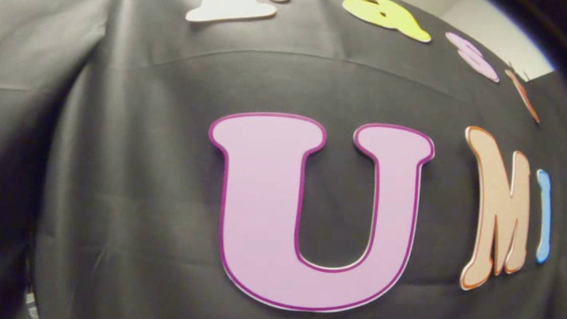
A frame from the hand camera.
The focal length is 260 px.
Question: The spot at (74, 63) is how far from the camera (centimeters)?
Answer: ~31.6 centimeters

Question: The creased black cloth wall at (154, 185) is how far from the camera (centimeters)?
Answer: ~34.3 centimeters

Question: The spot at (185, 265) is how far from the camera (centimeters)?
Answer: ~31.2 centimeters

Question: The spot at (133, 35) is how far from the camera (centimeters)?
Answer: ~40.4 centimeters

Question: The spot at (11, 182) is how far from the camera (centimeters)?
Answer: ~20.4 centimeters

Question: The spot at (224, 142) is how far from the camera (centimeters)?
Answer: ~36.1 centimeters

